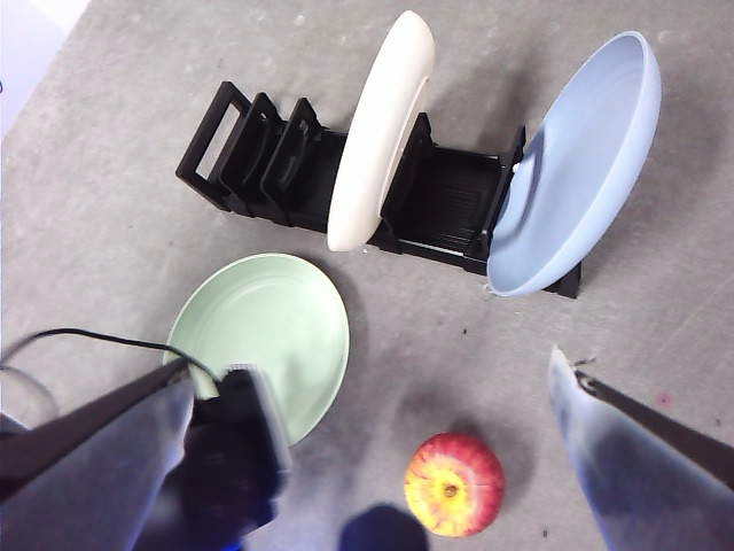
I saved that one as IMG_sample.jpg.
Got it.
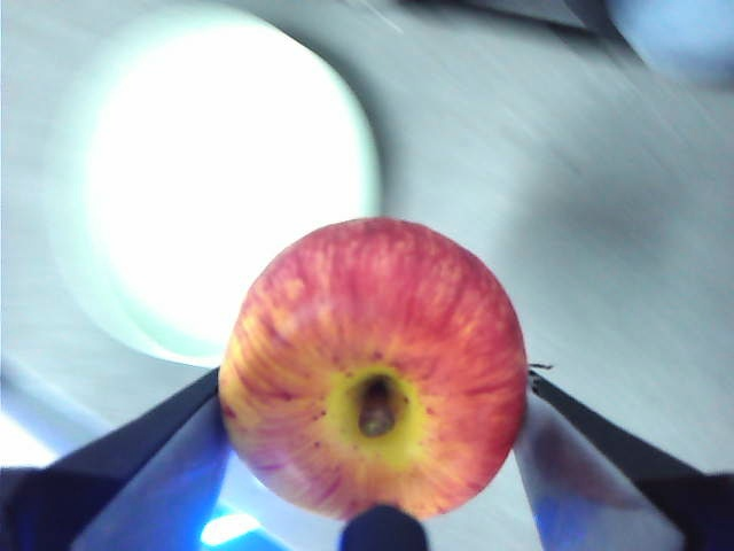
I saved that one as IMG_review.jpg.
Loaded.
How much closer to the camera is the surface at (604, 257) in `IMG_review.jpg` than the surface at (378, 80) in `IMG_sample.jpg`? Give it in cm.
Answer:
7.8 cm
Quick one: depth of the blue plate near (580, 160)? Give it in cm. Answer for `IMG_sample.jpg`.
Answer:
40.1 cm
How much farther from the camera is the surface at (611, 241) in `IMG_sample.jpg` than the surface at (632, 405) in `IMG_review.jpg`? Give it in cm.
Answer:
19.6 cm
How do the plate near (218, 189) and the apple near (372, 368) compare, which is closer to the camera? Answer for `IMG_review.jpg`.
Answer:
the apple
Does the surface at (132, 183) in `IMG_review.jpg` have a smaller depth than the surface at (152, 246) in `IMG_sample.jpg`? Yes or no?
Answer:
yes
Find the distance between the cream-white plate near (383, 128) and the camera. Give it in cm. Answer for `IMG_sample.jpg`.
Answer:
34.2 cm
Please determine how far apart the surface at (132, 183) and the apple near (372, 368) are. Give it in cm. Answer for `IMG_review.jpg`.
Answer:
29.8 cm
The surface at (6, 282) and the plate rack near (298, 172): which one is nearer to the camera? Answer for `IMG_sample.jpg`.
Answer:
the plate rack near (298, 172)
